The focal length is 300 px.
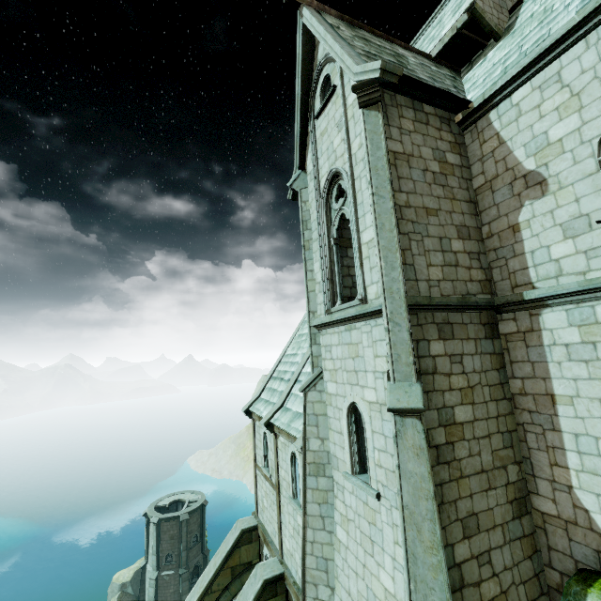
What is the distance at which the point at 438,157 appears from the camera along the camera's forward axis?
7840 mm

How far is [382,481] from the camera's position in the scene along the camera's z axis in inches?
269

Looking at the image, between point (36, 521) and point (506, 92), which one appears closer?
point (506, 92)

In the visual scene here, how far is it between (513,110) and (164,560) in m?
48.4

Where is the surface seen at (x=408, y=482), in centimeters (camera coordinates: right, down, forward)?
(198, 331, 548)

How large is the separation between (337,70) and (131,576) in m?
53.4

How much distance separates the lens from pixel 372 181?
6922 millimetres

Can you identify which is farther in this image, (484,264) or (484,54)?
(484,54)

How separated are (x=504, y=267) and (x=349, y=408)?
5.30 metres

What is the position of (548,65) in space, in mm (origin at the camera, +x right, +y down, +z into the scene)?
(5418, -5131, 6555)

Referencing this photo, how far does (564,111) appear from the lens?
20.6 ft

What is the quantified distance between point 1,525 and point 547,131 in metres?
113

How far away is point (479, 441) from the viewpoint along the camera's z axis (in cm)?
654

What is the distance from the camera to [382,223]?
670 centimetres

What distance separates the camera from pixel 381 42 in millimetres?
10508

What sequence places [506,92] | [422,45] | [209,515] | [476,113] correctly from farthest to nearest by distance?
[209,515] > [422,45] > [476,113] > [506,92]

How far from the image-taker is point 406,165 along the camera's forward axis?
728 cm

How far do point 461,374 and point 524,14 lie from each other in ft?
40.6

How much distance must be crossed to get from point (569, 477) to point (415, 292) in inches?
191

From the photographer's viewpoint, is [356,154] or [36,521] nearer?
[356,154]

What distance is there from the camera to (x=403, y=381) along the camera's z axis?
6098mm

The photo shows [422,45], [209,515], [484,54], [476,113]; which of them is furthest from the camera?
[209,515]

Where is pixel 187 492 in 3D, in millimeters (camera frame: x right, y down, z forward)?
(-15416, 26162, 40938)
